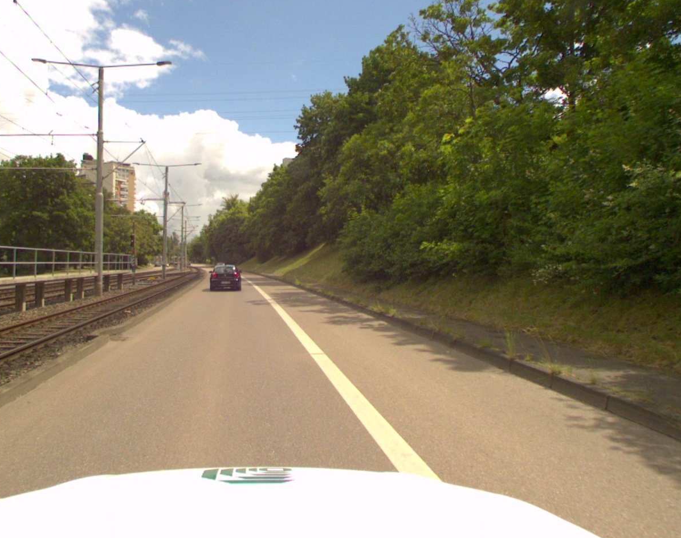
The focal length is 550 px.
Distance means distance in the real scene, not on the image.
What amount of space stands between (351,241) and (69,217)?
6206 centimetres

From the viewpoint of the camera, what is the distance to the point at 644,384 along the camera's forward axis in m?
6.66

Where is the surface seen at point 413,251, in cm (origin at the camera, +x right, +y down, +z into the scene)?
(213, -57, 1849)

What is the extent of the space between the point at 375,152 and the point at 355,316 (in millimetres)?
10080

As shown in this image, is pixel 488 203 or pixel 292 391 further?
pixel 488 203

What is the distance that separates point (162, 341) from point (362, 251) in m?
14.8

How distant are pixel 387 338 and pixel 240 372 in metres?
4.20

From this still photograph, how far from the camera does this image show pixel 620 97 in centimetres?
987

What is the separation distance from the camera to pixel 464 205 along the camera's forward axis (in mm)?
16312

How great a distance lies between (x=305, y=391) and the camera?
6.58 meters

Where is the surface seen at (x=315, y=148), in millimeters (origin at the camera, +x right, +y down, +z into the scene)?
(-2732, -10834, 50710)

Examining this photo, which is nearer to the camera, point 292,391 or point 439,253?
point 292,391

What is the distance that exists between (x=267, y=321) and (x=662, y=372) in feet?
29.2

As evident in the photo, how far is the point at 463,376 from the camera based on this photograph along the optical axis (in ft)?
25.1

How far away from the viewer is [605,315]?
9.88 metres

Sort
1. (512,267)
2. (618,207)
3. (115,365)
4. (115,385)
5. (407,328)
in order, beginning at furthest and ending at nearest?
(512,267) > (407,328) > (618,207) > (115,365) > (115,385)

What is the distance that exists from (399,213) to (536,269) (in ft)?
35.3

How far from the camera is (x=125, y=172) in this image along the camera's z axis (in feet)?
79.3

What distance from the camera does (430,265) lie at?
1583cm

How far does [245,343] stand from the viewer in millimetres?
10345

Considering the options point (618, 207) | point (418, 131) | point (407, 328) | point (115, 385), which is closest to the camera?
point (115, 385)

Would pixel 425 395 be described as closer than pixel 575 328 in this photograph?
Yes

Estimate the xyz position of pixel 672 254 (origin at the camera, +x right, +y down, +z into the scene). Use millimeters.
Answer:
(4586, -214, 8936)
